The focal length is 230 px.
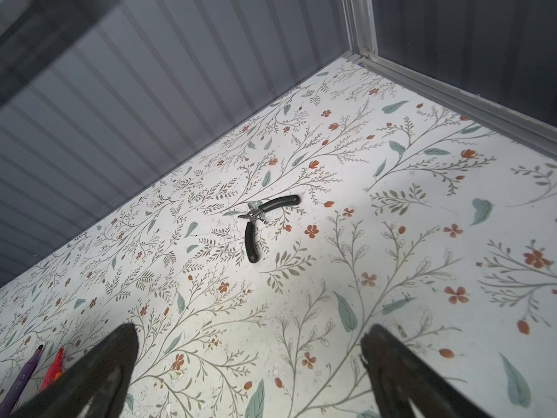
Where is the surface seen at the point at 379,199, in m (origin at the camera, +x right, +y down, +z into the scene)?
(0.109, -0.010, 0.275)

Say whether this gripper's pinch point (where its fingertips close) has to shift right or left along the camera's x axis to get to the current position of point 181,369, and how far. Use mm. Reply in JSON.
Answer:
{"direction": "left", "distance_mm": 96}

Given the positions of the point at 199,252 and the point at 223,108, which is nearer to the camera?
the point at 199,252

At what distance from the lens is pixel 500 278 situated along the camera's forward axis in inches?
7.82

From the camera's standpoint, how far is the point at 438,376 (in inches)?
2.92

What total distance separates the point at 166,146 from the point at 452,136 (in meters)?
0.526

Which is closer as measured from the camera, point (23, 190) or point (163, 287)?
point (163, 287)

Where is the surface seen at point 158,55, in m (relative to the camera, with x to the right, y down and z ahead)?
(-0.230, -0.274, 0.416)

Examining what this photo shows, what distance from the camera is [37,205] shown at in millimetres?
518

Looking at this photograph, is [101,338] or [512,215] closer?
[512,215]

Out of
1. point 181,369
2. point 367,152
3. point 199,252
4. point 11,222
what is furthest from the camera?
point 11,222

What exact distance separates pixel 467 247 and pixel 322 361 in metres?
0.152

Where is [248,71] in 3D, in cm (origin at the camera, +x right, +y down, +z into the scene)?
(-6.8, -27.2, 48.6)

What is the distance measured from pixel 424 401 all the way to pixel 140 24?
1.804 ft

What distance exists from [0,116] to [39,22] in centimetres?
19.6

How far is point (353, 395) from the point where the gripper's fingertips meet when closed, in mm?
145

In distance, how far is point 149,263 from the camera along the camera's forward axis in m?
0.373

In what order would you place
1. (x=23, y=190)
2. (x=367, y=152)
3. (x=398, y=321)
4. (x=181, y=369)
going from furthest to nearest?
1. (x=23, y=190)
2. (x=367, y=152)
3. (x=181, y=369)
4. (x=398, y=321)

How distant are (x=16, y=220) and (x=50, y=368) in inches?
17.24

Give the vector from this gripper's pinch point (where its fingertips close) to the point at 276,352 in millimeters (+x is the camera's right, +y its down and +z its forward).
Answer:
(9, 79, 132)

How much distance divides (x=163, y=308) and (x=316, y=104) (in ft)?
1.306

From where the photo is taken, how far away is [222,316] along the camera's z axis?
0.269 meters

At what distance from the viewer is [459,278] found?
208mm

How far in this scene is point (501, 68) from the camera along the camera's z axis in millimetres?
304

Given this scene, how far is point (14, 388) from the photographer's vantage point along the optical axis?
32.4 cm

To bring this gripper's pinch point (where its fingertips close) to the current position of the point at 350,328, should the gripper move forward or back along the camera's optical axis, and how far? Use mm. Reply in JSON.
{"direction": "forward", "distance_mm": 121}

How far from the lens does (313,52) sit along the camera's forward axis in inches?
19.90
